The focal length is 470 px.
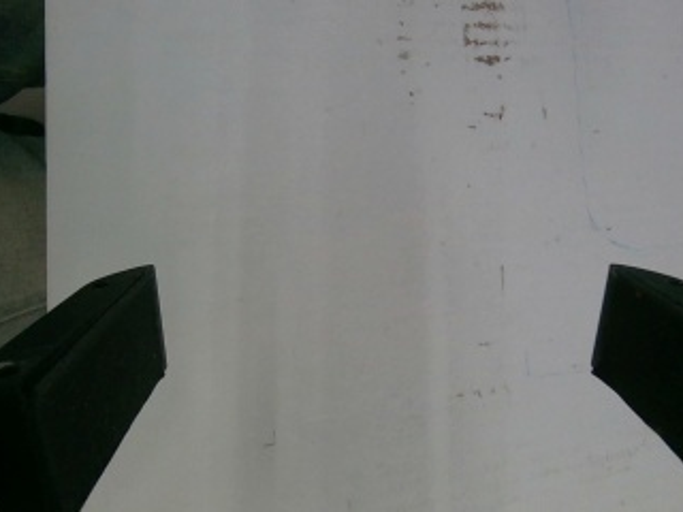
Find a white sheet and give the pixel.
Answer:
(312, 214)

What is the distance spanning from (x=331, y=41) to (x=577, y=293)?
0.207m

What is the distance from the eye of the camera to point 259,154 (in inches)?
9.50

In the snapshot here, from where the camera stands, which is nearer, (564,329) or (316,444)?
(316,444)

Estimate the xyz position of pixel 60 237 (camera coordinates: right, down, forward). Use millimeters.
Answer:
(-132, -9, 216)

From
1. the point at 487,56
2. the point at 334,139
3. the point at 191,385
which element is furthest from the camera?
the point at 487,56

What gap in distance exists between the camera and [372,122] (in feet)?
0.845

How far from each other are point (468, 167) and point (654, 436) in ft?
0.672

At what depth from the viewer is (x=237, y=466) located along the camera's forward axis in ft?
0.751

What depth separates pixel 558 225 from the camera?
0.282 meters

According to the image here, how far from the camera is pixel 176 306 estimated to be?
227 millimetres

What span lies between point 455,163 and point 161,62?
0.548 ft

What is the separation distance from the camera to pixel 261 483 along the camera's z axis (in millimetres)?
231

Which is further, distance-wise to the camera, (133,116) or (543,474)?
(543,474)

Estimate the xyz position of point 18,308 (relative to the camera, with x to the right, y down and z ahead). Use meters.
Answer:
(-0.216, 0.035, 0.306)

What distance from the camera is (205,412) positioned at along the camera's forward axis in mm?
227

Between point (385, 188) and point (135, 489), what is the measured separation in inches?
7.69

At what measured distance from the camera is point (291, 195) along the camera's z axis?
244 millimetres
